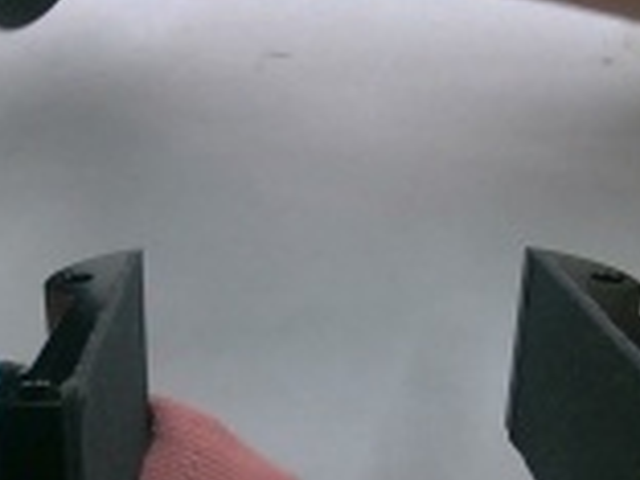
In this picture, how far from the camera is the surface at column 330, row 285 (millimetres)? 157 mm
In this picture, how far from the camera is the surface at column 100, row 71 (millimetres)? 193 mm
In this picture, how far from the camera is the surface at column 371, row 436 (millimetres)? 137 mm
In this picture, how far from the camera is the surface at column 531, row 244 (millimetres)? 166 mm
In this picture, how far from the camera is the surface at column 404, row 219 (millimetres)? 168 mm
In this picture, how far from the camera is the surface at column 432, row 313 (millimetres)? 154 mm
